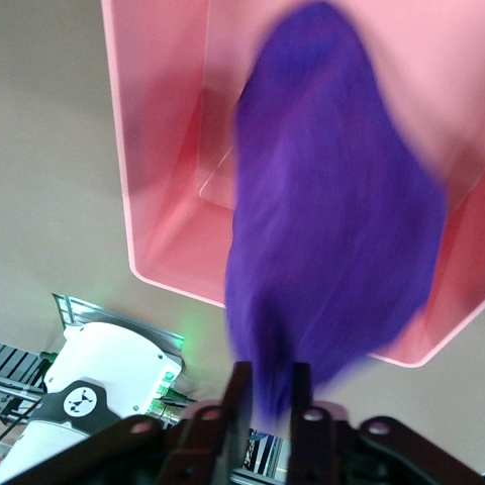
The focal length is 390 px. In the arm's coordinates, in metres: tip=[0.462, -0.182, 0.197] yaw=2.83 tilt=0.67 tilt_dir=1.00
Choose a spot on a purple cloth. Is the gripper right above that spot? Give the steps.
Purple cloth: pixel (328, 223)
Where the gripper would land: (274, 386)
Error right in the image ≈ 0.010 m
Error up in the image ≈ 0.005 m
Image right, in the arm's axes = (cos(yaw), sin(yaw)) = (cos(2.83), sin(2.83)) = (-0.952, 0.307)
Image up, in the arm's axes = (-sin(yaw), cos(yaw)) = (-0.307, -0.952)
Move = error right × image right + error up × image up = 0.010 × (-0.952, 0.307) + 0.005 × (-0.307, -0.952) = (-0.011, -0.002) m
New position = tip + move = (0.462, -0.182) + (-0.011, -0.002) = (0.451, -0.184) m
Distance to move = √((-0.011)² + (-0.002)²) = 0.011 m
Lined up (within 0.02 m)? 0.011 < 0.02, so yes
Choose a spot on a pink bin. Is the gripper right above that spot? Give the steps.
Pink bin: pixel (168, 152)
Where the gripper would land: (274, 386)
Error right in the image ≈ -0.112 m
Error up in the image ≈ 0.013 m
Image right, in the arm's axes = (cos(yaw), sin(yaw)) = (cos(2.83), sin(2.83)) = (-0.952, 0.307)
Image up, in the arm's axes = (-sin(yaw), cos(yaw)) = (-0.307, -0.952)
Move = error right × image right + error up × image up = -0.112 × (-0.952, 0.307) + 0.013 × (-0.307, -0.952) = (0.103, -0.047) m
New position = tip + move = (0.462, -0.182) + (0.103, -0.047) = (0.565, -0.229) m
Distance to move = √(0.103² + (-0.047)²) = 0.113 m
Lined up (within 0.02 m)? 0.113 ≥ 0.02, so no
